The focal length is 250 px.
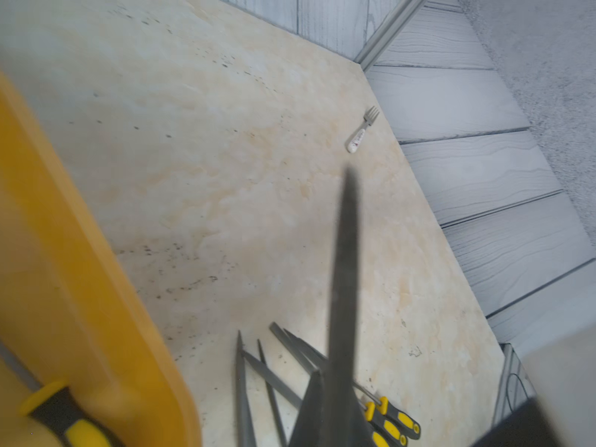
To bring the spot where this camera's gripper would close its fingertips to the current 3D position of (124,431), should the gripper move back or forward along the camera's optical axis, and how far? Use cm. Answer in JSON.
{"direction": "forward", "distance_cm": 4.7}

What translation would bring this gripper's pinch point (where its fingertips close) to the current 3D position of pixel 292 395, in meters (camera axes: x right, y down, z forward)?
(-0.013, 0.084, 0.117)

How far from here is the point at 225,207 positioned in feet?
0.802

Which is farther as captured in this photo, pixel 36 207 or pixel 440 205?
pixel 440 205

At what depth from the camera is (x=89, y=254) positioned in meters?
0.122

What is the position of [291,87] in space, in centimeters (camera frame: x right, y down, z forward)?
(-0.8, -19.6, 39.7)

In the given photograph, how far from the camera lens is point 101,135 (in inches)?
8.12

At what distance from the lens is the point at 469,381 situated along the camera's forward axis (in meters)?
0.391

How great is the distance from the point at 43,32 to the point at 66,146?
9.4 cm

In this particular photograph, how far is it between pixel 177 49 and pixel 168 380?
303 mm

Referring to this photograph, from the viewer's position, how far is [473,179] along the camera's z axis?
53.5cm

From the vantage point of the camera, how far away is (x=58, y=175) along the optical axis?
4.85 inches

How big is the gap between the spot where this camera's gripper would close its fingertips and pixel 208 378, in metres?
0.124

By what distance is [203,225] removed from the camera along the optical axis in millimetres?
224

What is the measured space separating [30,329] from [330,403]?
0.538ft

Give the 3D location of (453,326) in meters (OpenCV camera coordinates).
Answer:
(0.282, 0.175, 0.424)

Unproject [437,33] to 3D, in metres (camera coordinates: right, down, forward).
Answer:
(0.306, -0.388, 0.533)

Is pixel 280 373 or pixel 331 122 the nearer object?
pixel 280 373

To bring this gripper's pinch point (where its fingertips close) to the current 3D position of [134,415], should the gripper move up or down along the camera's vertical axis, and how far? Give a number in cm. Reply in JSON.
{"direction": "down", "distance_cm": 4.5}

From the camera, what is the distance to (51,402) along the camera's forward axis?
0.424ft

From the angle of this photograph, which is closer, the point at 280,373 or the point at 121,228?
the point at 121,228

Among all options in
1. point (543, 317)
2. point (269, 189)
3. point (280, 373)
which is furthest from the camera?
point (543, 317)

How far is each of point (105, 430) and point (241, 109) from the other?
0.290 metres

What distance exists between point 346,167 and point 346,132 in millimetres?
82

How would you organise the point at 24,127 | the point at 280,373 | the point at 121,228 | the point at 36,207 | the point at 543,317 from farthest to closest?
the point at 543,317 > the point at 280,373 > the point at 121,228 > the point at 36,207 > the point at 24,127

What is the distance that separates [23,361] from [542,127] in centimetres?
75.1

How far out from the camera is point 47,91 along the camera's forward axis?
19.8cm
